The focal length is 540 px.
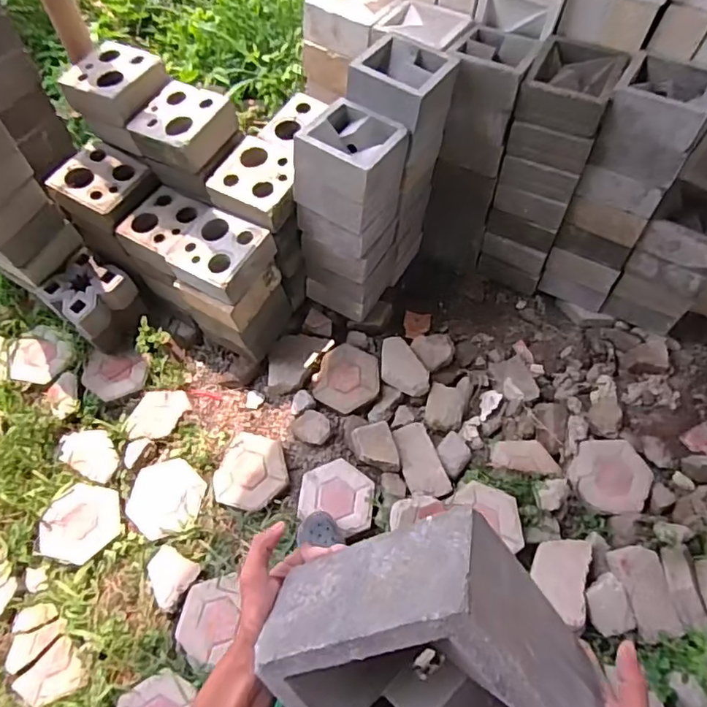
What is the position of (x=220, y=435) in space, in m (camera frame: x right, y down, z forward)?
(-0.381, 0.235, 1.541)

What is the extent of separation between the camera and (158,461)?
1496 mm

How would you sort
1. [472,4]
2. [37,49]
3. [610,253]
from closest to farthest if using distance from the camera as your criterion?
[472,4] → [610,253] → [37,49]

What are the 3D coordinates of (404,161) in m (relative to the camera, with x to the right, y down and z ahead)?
(0.123, -0.461, 1.288)

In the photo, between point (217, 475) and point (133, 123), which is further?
point (217, 475)

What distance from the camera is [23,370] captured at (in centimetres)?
159.2

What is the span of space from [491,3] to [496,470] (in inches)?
46.91

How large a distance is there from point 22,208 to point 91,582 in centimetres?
97.1

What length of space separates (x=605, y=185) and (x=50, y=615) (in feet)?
5.651

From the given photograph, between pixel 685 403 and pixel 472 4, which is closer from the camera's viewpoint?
pixel 472 4

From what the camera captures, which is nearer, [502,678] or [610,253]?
[502,678]

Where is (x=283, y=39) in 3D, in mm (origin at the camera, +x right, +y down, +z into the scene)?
(-258, -1145, 1937)

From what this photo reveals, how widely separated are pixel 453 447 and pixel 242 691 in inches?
45.32

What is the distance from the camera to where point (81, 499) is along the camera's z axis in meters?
1.431

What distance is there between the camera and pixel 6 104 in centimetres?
136.7

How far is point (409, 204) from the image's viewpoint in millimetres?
1502

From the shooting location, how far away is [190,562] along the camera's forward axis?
1.365 meters

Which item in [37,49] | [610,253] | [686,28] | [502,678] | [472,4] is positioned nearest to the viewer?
[502,678]

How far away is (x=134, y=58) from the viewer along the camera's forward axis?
1.354 metres

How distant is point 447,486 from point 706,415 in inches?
31.64

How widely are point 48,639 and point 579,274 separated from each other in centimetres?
170.2

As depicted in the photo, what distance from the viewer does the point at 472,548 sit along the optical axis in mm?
384

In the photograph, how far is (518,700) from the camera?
365 mm
